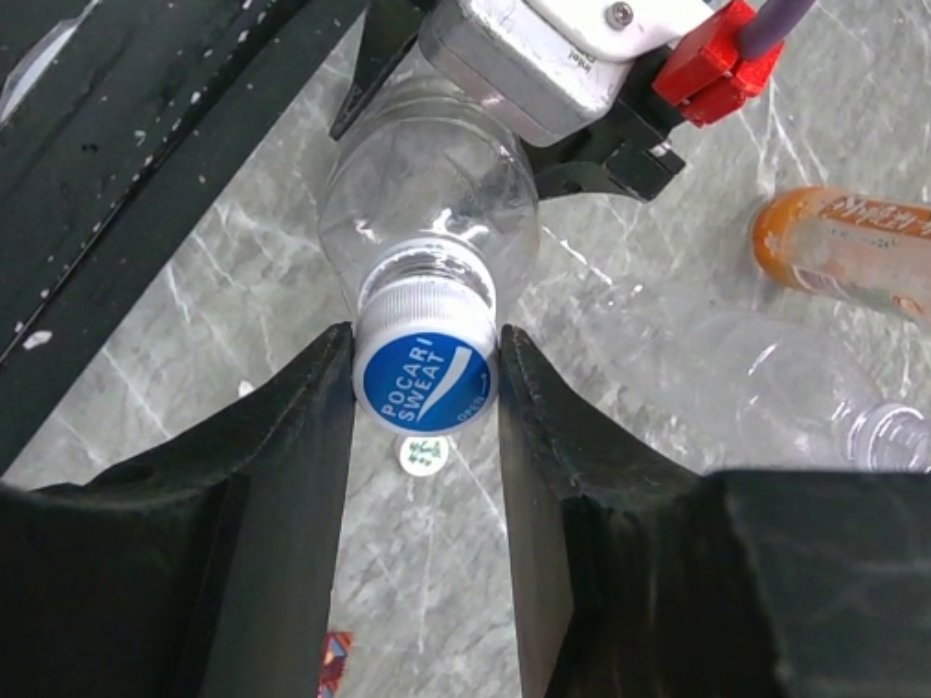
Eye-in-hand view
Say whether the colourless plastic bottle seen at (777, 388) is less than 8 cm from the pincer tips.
no
